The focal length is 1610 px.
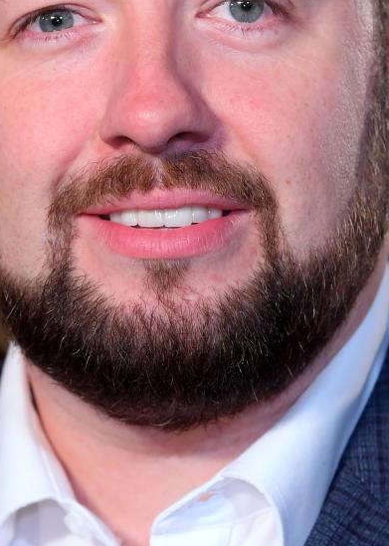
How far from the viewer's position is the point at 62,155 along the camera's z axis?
1.73 metres

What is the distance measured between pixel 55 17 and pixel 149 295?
12.8 inches

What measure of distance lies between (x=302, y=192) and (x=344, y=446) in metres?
0.30

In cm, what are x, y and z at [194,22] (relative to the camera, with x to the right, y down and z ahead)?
(0, -27, 172)

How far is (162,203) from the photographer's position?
1690 millimetres

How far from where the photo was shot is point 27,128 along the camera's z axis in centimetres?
175

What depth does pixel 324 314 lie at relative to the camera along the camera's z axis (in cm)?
175

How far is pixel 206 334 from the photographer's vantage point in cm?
171

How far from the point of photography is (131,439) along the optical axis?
1818 mm

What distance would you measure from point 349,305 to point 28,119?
408 millimetres

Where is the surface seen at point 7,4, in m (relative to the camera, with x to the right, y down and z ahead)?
(-0.21, -0.30, 1.77)

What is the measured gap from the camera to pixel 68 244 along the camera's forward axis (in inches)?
68.7

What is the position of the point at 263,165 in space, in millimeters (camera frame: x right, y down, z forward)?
(73, -114, 1704)

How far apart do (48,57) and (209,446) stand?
18.5 inches

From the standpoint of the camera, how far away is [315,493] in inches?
69.9

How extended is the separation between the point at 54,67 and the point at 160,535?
1.70 feet

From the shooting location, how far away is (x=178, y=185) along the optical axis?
5.49ft

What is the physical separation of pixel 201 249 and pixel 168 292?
0.06 meters
